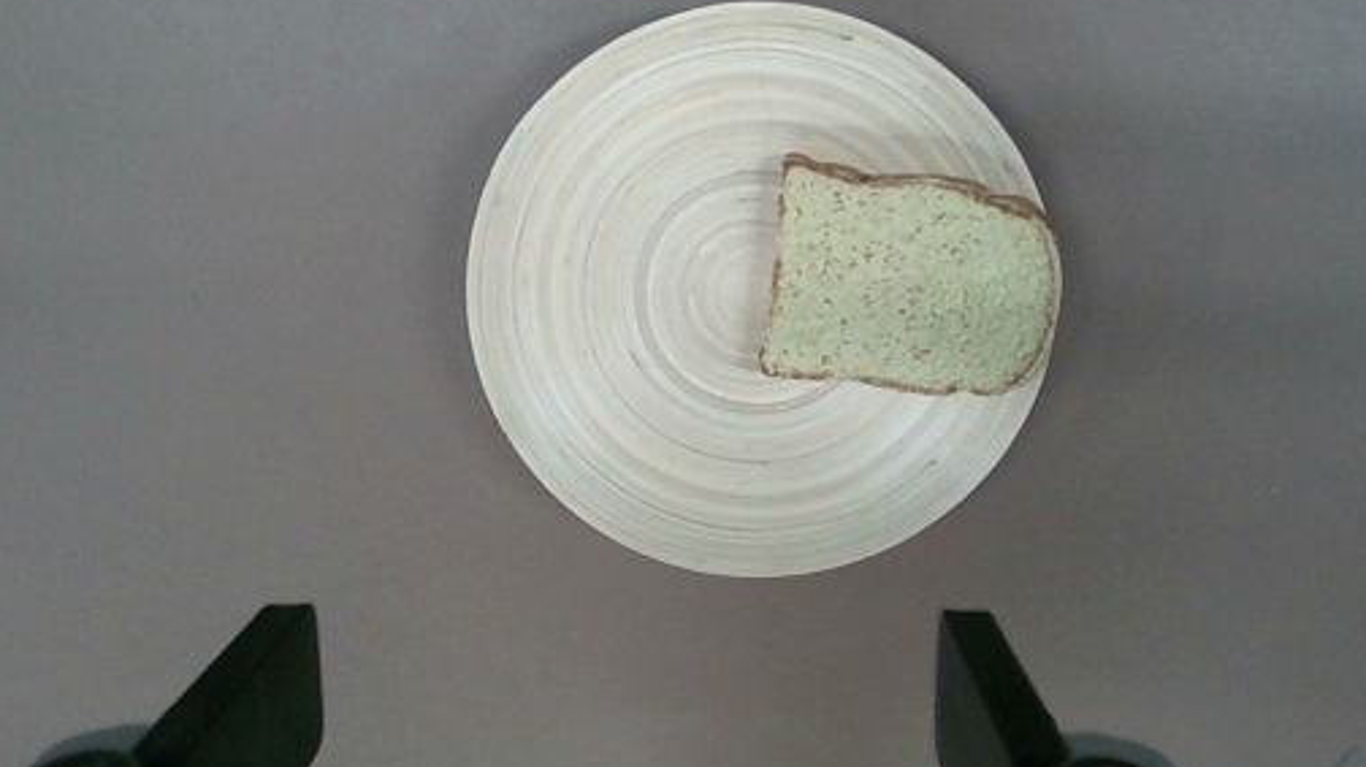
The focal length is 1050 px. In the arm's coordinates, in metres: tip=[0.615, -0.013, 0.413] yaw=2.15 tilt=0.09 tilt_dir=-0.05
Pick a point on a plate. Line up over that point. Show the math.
Plate: pixel (622, 247)
Where the gripper would land: (716, 268)
Error right in the image ≈ -0.050 m
Error up in the image ≈ 0.013 m
Image right, in the arm's axes = (cos(yaw), sin(yaw)) = (cos(2.15), sin(2.15)) = (-0.547, 0.837)
Image up, in the arm's axes = (-sin(yaw), cos(yaw)) = (-0.837, -0.547)
Move = error right * image right + error up * image up = -0.050 * (-0.547, 0.837) + 0.013 * (-0.837, -0.547) = (0.016, -0.049) m
Target = tip + move = (0.615, -0.013) + (0.016, -0.049) = (0.631, -0.062) m
Length of the move = sqrt(0.016^2 + (-0.049)^2) = 0.052 m
Lined up before the move (within 0.02 m)? 0.052 >= 0.02, so no
